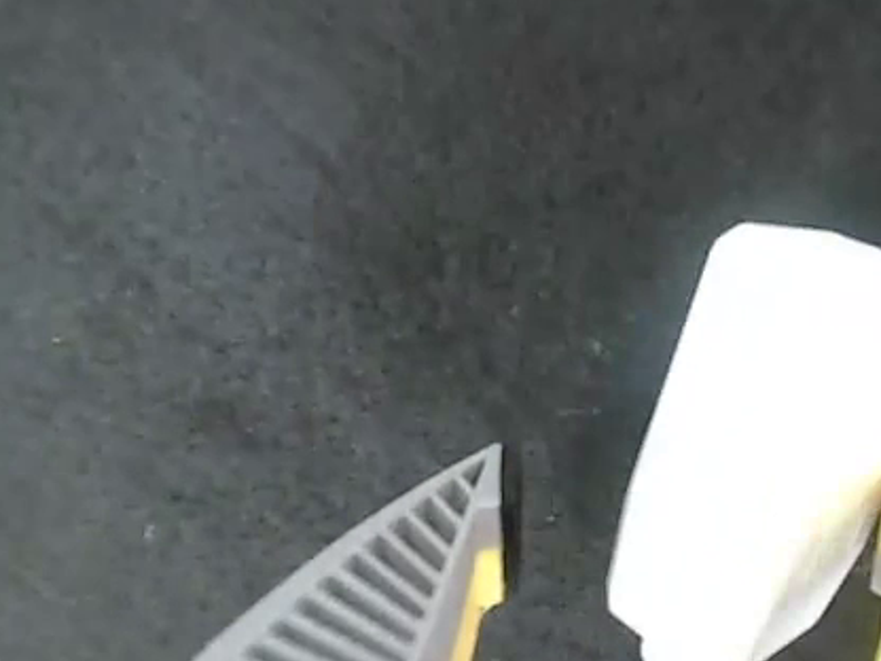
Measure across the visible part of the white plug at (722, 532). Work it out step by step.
True span ~ 3.0 cm
Edge pixels: (628, 492), (842, 584)
Span in the image = sqrt((842 - 628)**2 + (584 - 492)**2) = 233 px
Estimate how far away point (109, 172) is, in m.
0.125
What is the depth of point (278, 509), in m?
0.134
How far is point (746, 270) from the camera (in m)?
0.115
